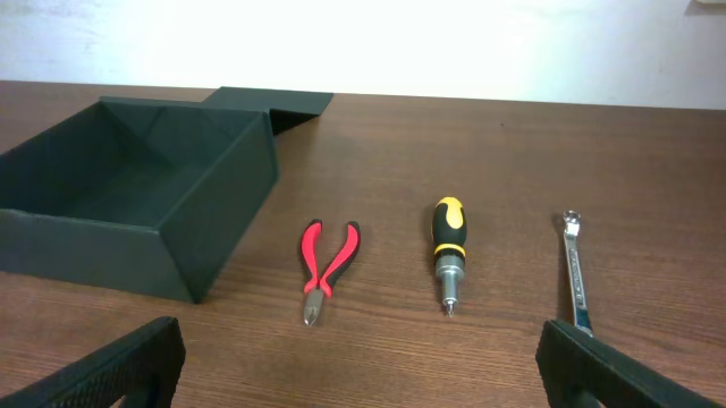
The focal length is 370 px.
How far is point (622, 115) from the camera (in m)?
0.535
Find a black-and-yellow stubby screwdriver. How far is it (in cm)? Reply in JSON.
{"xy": [449, 220], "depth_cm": 31.7}
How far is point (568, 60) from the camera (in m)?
0.535
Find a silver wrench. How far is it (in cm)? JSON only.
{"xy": [571, 217], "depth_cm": 34.9}
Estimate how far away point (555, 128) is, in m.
0.504
